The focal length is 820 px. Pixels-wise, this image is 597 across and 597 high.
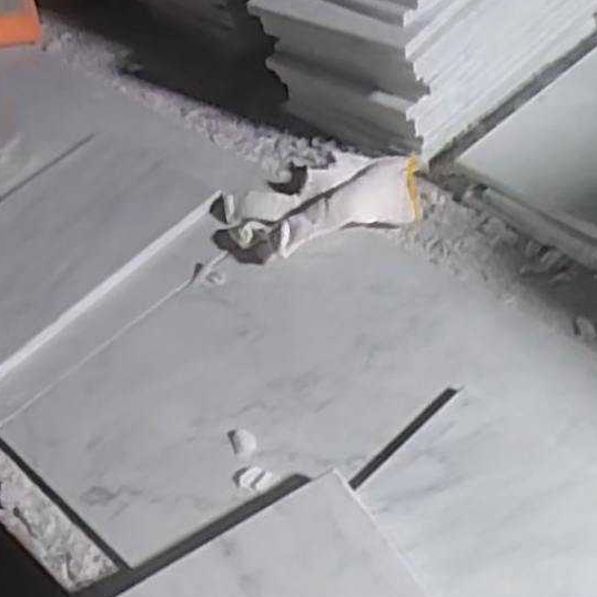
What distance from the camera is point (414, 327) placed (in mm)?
577

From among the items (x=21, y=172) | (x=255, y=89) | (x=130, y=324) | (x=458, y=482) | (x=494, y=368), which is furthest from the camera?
(x=255, y=89)

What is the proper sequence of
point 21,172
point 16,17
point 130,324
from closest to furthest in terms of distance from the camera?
1. point 130,324
2. point 21,172
3. point 16,17

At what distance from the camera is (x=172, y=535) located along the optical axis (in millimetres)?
488

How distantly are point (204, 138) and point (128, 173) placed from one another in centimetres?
9.5

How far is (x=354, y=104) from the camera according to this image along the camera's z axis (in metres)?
0.71

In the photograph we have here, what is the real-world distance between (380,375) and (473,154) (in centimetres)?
23.1

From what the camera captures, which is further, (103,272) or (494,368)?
(103,272)

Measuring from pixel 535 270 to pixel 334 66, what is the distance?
24.1 cm

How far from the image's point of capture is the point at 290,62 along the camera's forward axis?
73.5 centimetres

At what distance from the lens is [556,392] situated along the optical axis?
1.730 ft

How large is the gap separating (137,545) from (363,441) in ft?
0.50

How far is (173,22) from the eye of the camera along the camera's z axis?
883 millimetres

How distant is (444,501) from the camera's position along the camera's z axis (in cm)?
47.2

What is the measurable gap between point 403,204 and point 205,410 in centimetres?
23.6

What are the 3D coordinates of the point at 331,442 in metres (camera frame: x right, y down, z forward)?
(0.021, 0.092, 0.523)

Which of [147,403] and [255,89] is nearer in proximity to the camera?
[147,403]

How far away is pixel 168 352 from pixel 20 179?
0.26 meters

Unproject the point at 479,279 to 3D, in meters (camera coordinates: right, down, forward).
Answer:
(0.138, -0.015, 0.616)

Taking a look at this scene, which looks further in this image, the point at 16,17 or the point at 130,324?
the point at 16,17

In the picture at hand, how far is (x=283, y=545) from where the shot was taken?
450mm

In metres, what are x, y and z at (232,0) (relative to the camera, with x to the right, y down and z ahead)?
(-0.064, -0.291, 0.814)

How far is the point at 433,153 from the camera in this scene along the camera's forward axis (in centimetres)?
71.0
